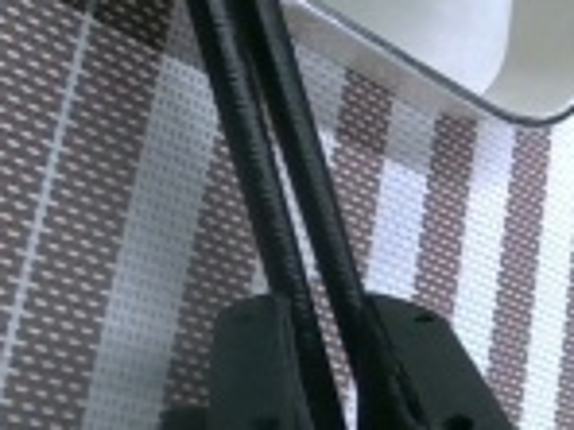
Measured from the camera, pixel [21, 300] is 10.6 cm away.
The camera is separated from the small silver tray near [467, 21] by 16.6 cm.
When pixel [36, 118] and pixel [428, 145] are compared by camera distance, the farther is pixel [428, 145].
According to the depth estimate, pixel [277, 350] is 8.7 cm from the camera.
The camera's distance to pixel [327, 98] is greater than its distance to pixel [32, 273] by 3.7 cm.
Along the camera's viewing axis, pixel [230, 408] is 7.7 cm out.
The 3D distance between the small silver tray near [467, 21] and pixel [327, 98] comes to 3.8 cm.
